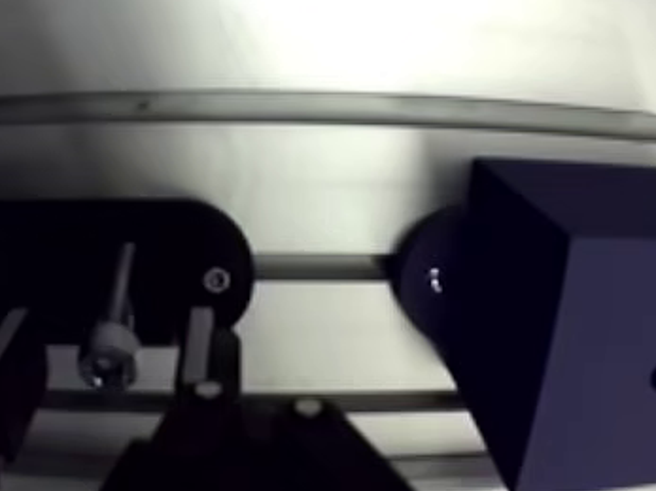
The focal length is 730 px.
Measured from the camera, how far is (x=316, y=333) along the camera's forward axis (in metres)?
0.234

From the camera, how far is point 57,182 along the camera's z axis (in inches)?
8.12

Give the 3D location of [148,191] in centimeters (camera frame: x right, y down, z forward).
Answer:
(-5.3, -1.6, 21.1)

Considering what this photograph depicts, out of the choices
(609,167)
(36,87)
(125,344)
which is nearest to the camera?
(125,344)

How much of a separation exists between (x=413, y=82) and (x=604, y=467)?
0.122 m

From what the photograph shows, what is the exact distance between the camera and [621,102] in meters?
0.218

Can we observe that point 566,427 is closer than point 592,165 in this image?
Yes

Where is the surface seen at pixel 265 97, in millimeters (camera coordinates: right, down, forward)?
(-18, -44, 212)

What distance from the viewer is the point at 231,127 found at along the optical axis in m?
0.208

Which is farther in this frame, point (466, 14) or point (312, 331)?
point (312, 331)

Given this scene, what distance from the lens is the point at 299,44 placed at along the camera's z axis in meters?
0.201

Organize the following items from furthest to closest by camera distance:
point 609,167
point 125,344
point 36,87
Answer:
point 609,167 → point 36,87 → point 125,344

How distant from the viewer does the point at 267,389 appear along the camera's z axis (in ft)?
0.785

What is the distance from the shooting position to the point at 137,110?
20.8cm

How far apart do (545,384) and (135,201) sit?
0.411ft

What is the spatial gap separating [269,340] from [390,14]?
0.109 metres

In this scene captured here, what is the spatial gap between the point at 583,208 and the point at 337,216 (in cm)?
7.7

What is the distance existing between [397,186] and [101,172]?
0.089 metres

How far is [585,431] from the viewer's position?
0.574ft

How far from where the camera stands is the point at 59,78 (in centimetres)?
19.5

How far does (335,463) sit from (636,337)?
0.306ft

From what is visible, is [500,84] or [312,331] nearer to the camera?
[500,84]

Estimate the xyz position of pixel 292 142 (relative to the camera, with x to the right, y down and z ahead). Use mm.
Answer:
(-10, -30, 211)
